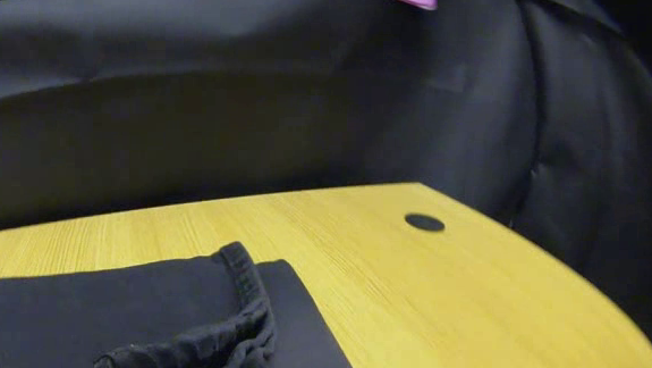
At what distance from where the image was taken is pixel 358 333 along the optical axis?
230 mm

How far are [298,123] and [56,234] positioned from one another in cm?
32.9

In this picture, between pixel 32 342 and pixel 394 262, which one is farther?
pixel 394 262

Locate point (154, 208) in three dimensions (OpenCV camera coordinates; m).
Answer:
(-0.190, 0.027, 0.373)

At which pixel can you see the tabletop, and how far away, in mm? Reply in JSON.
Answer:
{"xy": [424, 223], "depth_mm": 451}

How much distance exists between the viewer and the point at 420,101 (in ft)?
1.911

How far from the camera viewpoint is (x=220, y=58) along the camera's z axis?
0.385 meters

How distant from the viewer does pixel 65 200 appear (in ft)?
1.090

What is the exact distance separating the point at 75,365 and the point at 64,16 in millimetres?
380

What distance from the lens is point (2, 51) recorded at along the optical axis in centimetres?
25.0

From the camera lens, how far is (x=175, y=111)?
1.237 feet

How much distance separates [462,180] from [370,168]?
251 mm

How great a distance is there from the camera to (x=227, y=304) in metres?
0.213

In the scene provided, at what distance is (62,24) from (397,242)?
1.433ft

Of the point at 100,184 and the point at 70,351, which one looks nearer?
the point at 70,351

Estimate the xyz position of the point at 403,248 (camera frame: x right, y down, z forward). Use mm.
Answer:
(83, 70, 373)

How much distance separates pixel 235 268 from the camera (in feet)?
0.829

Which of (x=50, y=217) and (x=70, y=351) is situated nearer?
(x=70, y=351)
